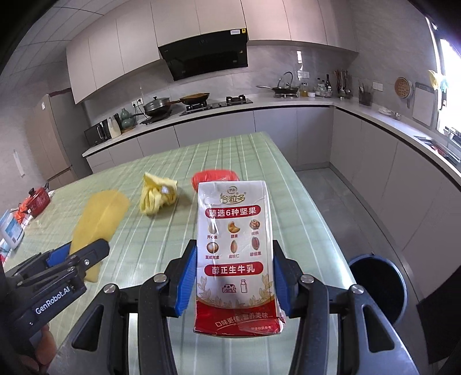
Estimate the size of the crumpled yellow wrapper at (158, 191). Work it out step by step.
Physical span ≈ 6.7 cm
Endpoints: (156, 213), (161, 177)
Apparent span = sqrt((161 - 156)^2 + (213 - 177)^2) = 36 px
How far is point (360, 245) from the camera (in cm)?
103.8
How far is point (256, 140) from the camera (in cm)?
54.7
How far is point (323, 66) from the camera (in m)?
1.526
